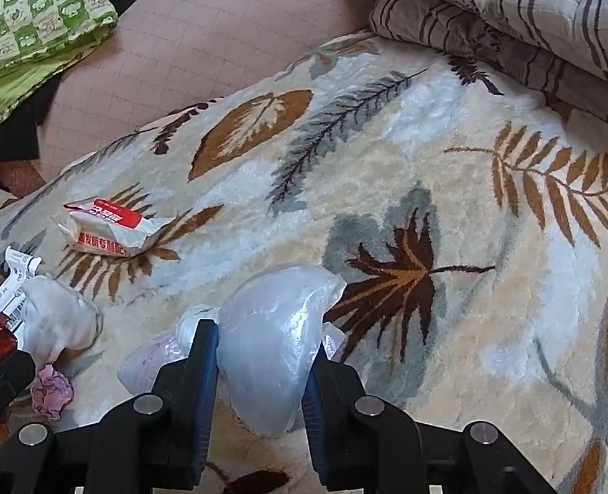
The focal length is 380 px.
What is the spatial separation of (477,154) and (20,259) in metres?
0.375

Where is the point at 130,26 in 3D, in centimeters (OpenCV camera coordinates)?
(-23.5, -31.0, 42.8)

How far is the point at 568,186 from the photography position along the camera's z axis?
0.221 metres

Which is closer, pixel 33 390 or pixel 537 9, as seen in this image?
pixel 33 390

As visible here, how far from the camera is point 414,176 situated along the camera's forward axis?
26.6cm

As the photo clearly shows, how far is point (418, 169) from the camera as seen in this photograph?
270 mm

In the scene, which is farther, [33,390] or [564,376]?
[33,390]

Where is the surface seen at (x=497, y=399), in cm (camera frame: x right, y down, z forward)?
(9.2, 7.1, 15.2)

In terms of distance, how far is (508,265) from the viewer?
0.651 feet

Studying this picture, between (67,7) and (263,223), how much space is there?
0.405 meters

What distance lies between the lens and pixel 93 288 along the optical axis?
0.863 feet

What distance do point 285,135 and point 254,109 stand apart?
8.9cm

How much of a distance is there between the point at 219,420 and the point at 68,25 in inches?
19.39

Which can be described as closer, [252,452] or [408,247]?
[252,452]

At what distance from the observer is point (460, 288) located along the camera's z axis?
0.655ft

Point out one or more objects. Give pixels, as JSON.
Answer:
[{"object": "knotted clear plastic bag", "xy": [279, 338]}]

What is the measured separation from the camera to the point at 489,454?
63mm

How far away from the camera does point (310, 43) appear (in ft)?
1.652
